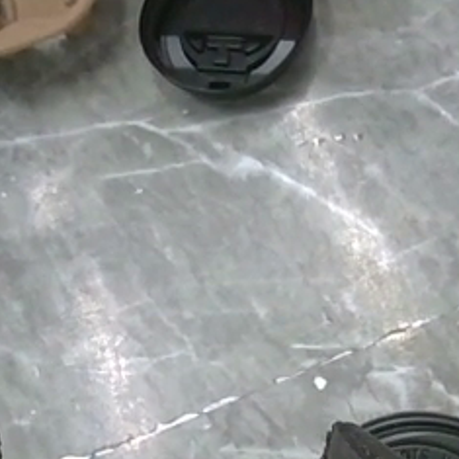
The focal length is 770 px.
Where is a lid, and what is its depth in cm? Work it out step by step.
Position in the image: (225, 16)
Edge pixels: (141, 19), (309, 19)
Apparent span = 309 - 141 = 168 px
Physical span ≈ 9.0 cm
Depth = focal length * physical span / apparent span = 770 * 9.0 / 168 = 41.2 cm
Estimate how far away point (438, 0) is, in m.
0.394
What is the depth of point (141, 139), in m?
0.424
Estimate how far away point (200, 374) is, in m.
0.399
